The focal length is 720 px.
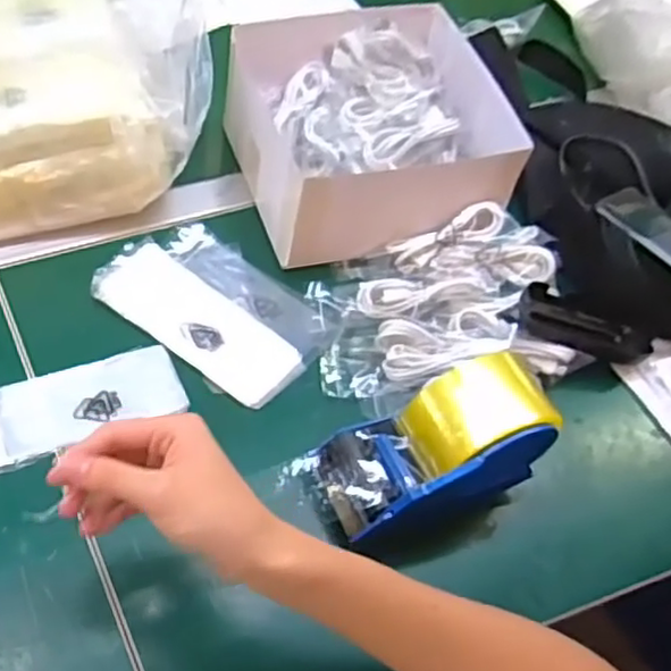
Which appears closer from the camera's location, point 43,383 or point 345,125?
point 43,383

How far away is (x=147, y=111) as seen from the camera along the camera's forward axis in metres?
0.61

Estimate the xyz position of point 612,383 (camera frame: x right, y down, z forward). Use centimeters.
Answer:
(22.4, 5.1, 67.2)

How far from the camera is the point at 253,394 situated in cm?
58.0

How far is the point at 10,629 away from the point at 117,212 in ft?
1.27

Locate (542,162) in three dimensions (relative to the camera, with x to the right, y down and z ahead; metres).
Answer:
(0.178, -0.143, 0.784)

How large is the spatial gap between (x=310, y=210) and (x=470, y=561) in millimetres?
310

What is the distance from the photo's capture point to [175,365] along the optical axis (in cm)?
57.9

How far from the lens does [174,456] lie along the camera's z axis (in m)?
0.38

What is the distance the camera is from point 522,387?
0.51 meters

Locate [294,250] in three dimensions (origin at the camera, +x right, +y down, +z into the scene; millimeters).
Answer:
(-41, -65, 661)

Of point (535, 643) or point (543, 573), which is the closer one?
point (535, 643)

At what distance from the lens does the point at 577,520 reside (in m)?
0.57

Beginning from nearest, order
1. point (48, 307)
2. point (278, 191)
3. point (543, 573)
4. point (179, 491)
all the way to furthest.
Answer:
point (179, 491), point (543, 573), point (48, 307), point (278, 191)

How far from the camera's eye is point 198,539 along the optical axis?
0.36 metres

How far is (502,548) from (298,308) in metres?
0.26

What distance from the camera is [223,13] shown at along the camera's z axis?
3.063 feet

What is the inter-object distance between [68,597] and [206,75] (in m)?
0.44

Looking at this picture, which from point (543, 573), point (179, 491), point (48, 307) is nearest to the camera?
point (179, 491)

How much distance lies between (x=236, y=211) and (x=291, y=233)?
89mm

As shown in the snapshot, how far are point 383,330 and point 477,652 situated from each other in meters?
0.30

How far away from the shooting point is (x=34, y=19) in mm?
639

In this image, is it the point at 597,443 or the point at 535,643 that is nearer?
the point at 535,643
